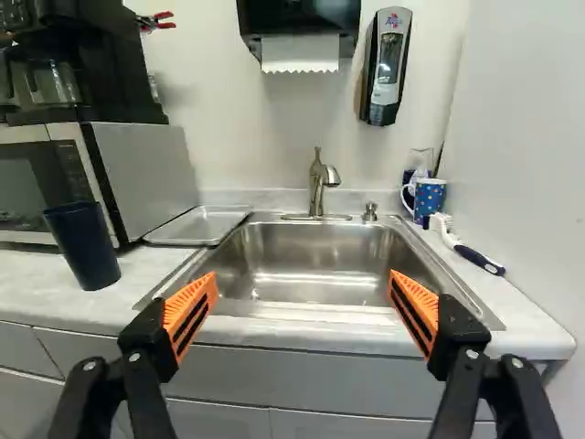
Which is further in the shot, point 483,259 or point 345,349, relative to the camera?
point 483,259

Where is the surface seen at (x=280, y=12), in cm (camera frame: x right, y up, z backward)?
(-4.8, 50.9, -50.5)

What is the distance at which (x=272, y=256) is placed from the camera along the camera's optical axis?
819mm

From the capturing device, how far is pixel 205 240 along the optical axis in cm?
59.6

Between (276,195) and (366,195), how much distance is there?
0.353 meters

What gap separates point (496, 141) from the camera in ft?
1.603

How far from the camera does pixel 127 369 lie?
3.89 inches

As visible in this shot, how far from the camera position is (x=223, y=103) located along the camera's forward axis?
0.793 m

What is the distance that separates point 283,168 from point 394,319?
67.7 cm

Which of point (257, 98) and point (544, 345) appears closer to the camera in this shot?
point (544, 345)

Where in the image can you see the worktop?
(150, 275)

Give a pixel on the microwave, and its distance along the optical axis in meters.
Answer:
(146, 178), 0.622 meters

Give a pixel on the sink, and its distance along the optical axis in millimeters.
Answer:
(314,266), 811 millimeters

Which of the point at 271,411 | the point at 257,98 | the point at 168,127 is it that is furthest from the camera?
the point at 257,98

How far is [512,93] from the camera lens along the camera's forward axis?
44.3 centimetres

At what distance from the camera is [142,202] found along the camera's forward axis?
60.8cm

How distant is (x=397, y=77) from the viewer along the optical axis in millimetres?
639

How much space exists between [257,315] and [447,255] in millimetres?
480

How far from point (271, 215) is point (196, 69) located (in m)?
0.569

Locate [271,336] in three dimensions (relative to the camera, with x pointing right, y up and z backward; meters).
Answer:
(-0.045, -0.170, -0.345)
